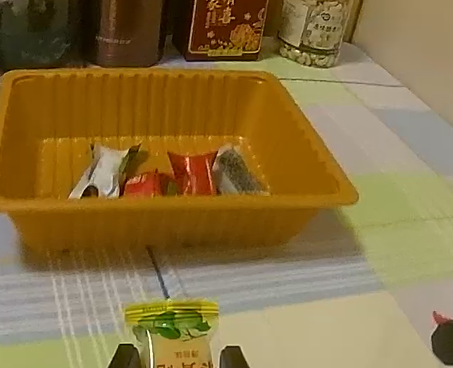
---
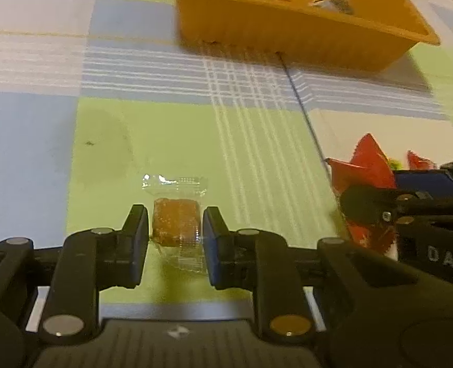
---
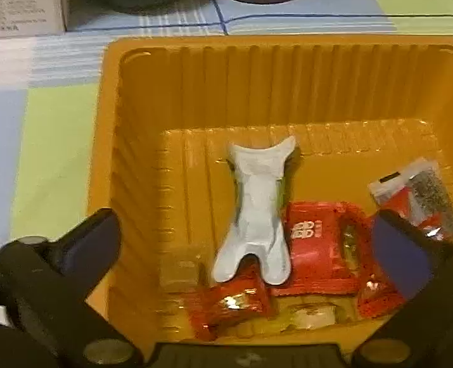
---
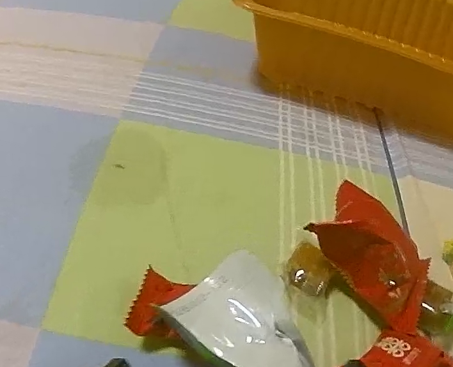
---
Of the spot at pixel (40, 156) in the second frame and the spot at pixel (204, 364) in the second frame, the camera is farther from the spot at pixel (40, 156) in the second frame.
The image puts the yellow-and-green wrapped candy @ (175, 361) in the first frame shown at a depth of 152 mm.
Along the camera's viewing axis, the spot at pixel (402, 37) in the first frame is 775 mm out.
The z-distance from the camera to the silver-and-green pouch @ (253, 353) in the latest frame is 157 mm.
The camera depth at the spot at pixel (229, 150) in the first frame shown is 466 mm.
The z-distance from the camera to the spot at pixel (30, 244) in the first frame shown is 364 mm.
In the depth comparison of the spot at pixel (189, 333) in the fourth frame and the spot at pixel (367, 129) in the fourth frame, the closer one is the spot at pixel (189, 333) in the fourth frame.
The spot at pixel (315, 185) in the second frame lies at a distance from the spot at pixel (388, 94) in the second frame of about 157 mm.
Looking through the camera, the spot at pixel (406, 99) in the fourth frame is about 334 mm away.
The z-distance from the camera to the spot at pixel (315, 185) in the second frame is 269 mm.
